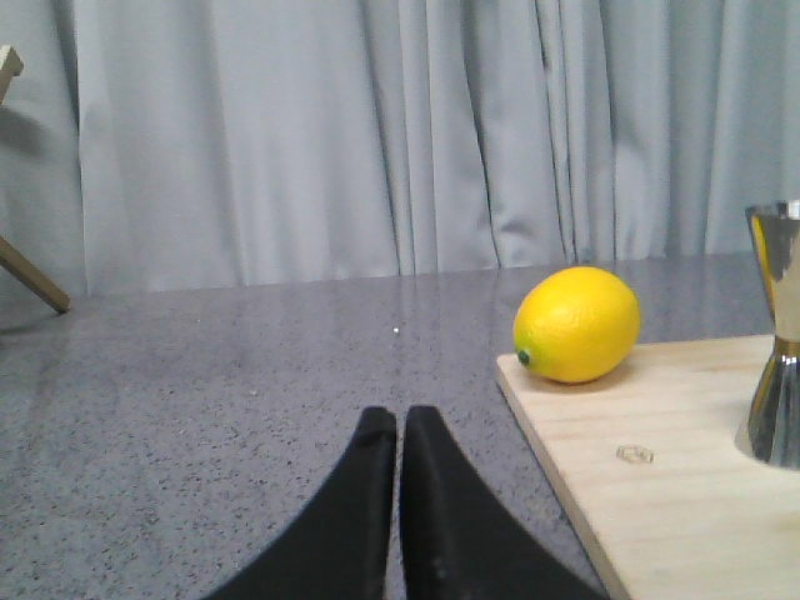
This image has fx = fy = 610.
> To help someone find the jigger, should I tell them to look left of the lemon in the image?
no
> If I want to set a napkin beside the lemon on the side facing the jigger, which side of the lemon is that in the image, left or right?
right
